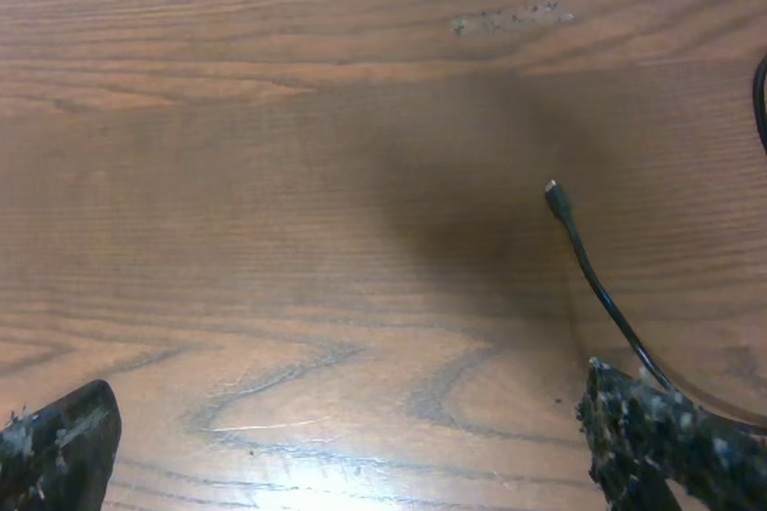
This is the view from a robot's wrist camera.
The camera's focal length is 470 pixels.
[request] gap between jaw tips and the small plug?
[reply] 247mm
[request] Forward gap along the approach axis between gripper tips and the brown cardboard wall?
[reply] The camera can't see the brown cardboard wall from here.
